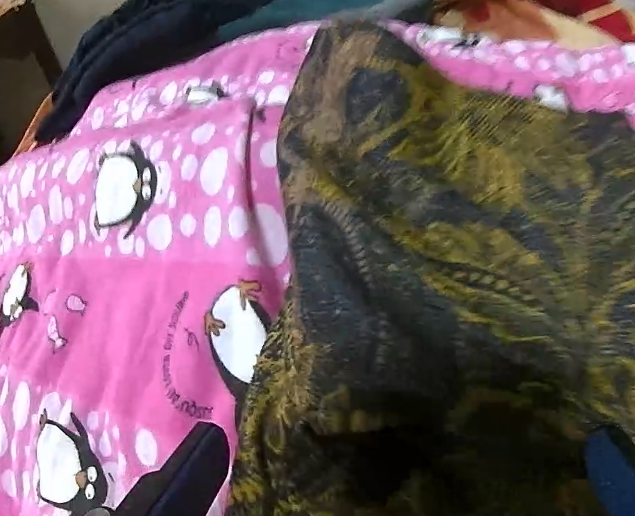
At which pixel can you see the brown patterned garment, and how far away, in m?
[584, 266], 0.119 m

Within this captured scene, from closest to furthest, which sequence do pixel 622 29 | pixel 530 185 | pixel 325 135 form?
1. pixel 530 185
2. pixel 325 135
3. pixel 622 29

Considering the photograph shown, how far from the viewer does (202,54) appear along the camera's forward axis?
0.385 m

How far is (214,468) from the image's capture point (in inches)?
3.90

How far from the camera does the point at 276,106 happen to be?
200 millimetres

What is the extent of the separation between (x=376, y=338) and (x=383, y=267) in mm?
24

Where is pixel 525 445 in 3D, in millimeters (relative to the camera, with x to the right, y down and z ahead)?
(60, 56, 107)

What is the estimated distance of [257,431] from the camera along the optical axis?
11.8 centimetres

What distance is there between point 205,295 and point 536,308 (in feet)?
0.407

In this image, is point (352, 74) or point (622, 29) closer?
point (352, 74)

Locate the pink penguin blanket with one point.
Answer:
(85, 280)

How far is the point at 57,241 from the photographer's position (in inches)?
8.85

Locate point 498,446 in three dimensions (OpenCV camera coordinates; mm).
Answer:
(51, 55, 108)

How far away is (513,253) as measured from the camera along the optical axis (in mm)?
125

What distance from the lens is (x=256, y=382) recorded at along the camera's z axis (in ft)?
0.412

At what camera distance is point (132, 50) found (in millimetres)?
370

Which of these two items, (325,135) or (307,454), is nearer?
(307,454)

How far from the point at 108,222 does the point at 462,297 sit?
0.585ft

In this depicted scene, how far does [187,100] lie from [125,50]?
0.144 metres
